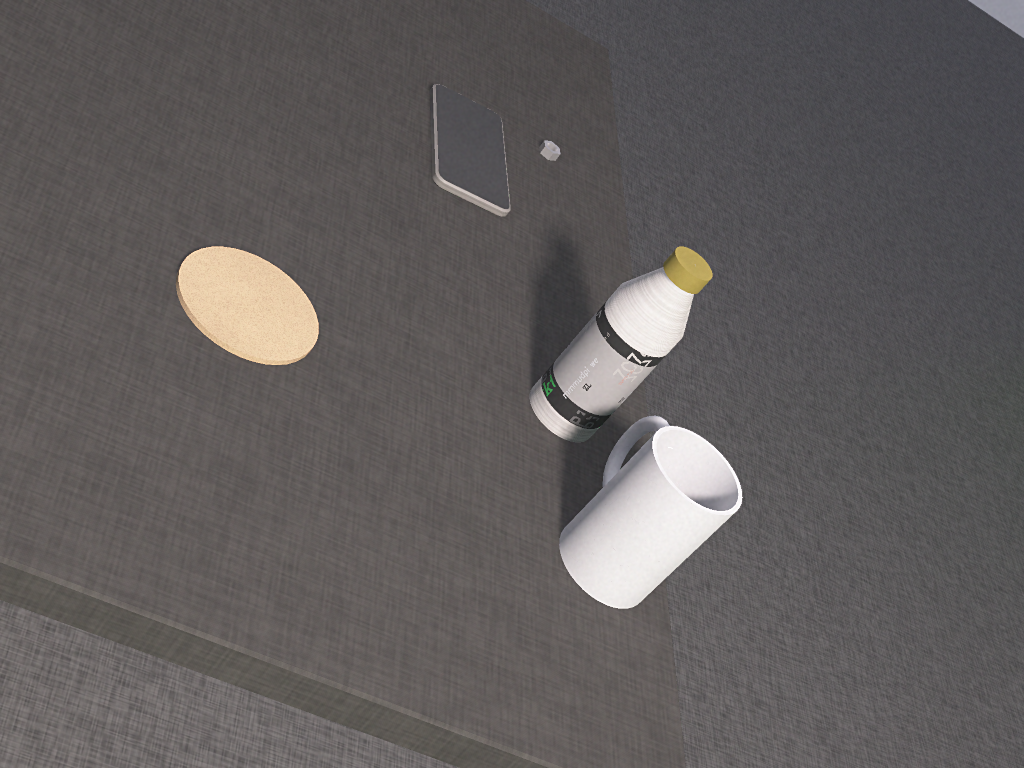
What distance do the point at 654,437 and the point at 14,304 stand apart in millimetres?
376

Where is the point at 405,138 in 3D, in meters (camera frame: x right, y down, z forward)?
(-0.084, -0.195, 1.163)

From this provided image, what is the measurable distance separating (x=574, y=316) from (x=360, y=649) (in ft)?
1.37

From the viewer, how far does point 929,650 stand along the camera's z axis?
2.38 metres

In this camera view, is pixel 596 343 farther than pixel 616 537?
Yes

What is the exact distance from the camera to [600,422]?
1.01m

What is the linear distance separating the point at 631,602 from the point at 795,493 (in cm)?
160.7

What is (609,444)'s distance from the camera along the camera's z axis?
3.404 feet

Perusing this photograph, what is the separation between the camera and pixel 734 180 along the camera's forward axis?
321.7 centimetres

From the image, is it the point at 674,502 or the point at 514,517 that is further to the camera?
the point at 514,517

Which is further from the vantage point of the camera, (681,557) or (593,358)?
(593,358)

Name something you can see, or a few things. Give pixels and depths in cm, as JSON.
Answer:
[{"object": "bottle", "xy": [619, 347], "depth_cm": 96.1}, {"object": "phone", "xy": [468, 151], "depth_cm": 118.8}]

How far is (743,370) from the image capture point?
2.66 m

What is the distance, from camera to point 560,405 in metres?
1.00

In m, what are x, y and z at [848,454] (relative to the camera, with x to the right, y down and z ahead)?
(0.614, 0.129, 2.674)

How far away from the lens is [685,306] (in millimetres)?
952

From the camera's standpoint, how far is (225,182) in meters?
0.99

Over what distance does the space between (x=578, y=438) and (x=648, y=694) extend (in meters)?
0.20
